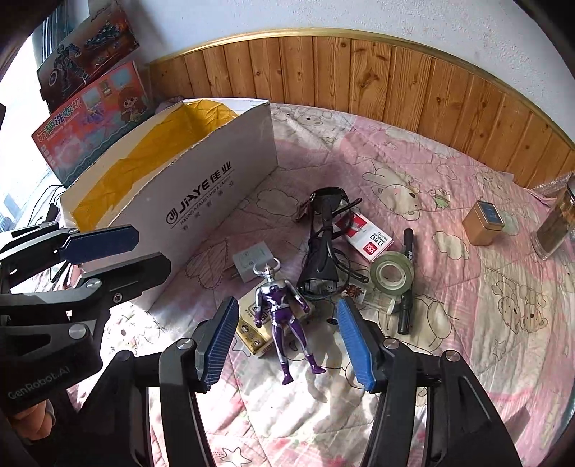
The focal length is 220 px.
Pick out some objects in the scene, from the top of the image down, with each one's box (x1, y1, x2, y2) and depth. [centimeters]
- white cardboard box: [61, 99, 277, 310]; 20.9 cm
- black glasses: [297, 187, 369, 300]; 21.1 cm
- red white small box: [336, 212, 393, 262]; 24.1 cm
- black marker pen: [397, 228, 414, 335]; 20.2 cm
- green tape roll: [370, 252, 414, 296]; 21.7 cm
- purple silver action figure: [253, 258, 326, 385]; 19.0 cm

